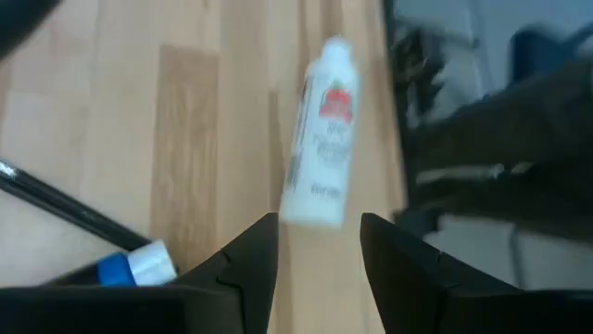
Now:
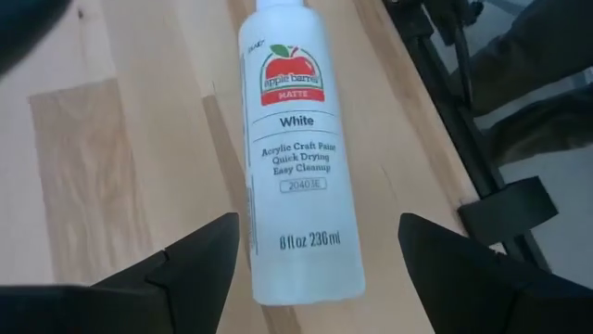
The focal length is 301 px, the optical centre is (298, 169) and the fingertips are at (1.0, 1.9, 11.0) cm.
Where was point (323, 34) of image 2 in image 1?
[358, 85]
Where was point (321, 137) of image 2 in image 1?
[344, 142]
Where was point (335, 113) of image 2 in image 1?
[353, 133]
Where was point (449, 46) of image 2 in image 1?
[417, 116]
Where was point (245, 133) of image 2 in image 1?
[300, 124]
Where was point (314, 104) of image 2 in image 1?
[346, 123]
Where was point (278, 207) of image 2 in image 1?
[315, 170]
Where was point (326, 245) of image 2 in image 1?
[333, 198]
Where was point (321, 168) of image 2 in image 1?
[341, 159]
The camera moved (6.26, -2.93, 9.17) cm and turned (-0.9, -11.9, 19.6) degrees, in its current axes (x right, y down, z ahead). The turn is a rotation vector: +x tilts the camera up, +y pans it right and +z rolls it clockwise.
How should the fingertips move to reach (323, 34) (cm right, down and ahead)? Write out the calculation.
Same point in image 1: (358, 85)
Lens distortion: small
Without the rotation = (358, 85) rotated by (0.9, 11.9, -19.6) degrees = (390, 48)
Disparity in x = 390 − 323 = 67 px
Pixels from centre = 390 − 298 = 92 px
Depth = (focal length × move right − pixels from centre × move ahead) ÷ disparity = (301 × 6.26 − 92 × 9.17) ÷ 67 = (1884.26 − 843.64) ÷ 67 = 1040.62 ÷ 67 = 15.5 cm
Right of the camera = (x − centre x) × depth ÷ focal length = (323 − 298) × 15.5 ÷ 301 = 1.3 cm
Down from the camera = (y − centre y) × depth ÷ focal length = (34 − 169) × 15.5 ÷ 301 = -7.0 cm
From the fingertips = (right, down, depth) − fingertips = (1.3, -7.0, 15.5) − (1.0, 1.9, 11.0) = (0.3, -8.9, 4.5) cm
Would closing now pinch that exact spot? no
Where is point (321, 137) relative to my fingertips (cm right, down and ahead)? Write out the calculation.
Same point in image 1: (344, 142)
Lens distortion: small
Without the rotation = (344, 142) rotated by (0.9, 11.9, -19.6) degrees = (396, 110)
Disparity in x = 396 − 321 = 75 px
Pixels from centre = 396 − 298 = 98 px
Depth = (focal length × move right − pixels from centre × move ahead) ÷ disparity = (301 × 6.26 − 98 × 9.17) ÷ 75 = (1884.26 − 898.66) ÷ 75 = 985.6 ÷ 75 = 13.1 cm
Right of the camera = (x − centre x) × depth ÷ focal length = (321 − 298) × 13.1 ÷ 301 = 1.0 cm
Down from the camera = (y − centre y) × depth ÷ focal length = (137 − 169) × 13.1 ÷ 301 = -1.4 cm
From the fingertips = (right, down, depth) − fingertips = (1.0, -1.4, 13.1) − (1.0, 1.9, 11.0) = (0.0, -3.3, 2.1) cm
Would closing now pinch that exact spot? no
